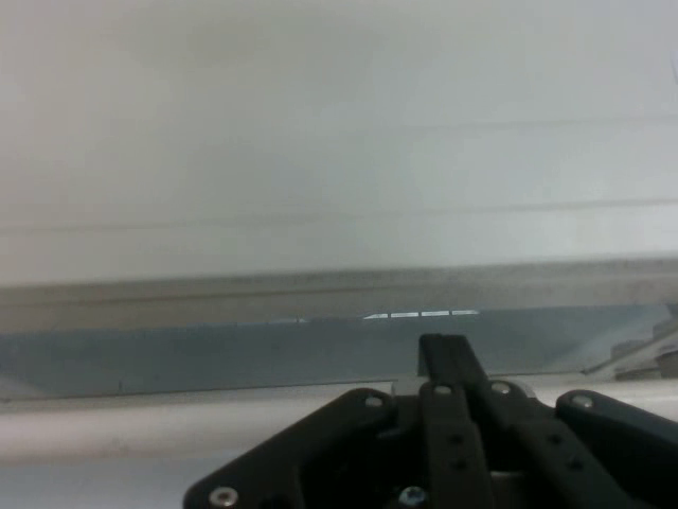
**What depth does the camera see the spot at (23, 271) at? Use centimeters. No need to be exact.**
About 22 centimeters.

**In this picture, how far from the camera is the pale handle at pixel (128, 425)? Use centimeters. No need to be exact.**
I'd estimate 22 centimeters.

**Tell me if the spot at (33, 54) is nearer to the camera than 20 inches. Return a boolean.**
True

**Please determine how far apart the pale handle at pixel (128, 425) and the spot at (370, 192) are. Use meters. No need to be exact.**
I'd say 0.12 meters.

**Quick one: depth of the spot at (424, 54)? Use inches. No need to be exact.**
10 inches, roughly.

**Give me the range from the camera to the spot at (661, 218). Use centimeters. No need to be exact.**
23 centimeters.

